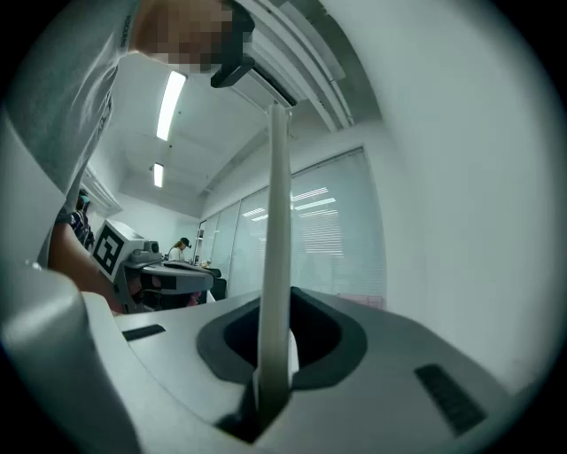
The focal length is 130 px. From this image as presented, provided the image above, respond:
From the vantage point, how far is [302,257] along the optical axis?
1199 mm

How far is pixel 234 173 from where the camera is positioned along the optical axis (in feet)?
9.179

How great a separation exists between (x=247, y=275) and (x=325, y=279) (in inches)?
40.97

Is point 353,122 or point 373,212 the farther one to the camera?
point 353,122

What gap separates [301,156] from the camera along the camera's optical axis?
4.783 feet

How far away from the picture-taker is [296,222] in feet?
4.386

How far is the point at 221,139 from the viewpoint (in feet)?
6.519

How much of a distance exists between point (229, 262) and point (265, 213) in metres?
1.069

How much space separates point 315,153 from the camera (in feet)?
4.340

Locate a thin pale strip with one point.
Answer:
(276, 265)

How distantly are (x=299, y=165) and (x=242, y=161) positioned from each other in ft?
5.736

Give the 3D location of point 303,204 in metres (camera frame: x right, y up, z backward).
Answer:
(0.199, 0.205, -1.331)

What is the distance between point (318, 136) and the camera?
4.447 feet

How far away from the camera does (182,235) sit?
143.83 inches

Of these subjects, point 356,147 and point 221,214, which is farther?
point 221,214

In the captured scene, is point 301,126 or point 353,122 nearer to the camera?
point 353,122

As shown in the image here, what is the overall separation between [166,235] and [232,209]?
9.402ft

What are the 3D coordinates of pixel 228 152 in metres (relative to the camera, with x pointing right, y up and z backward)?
(-1.045, 1.366, -2.232)
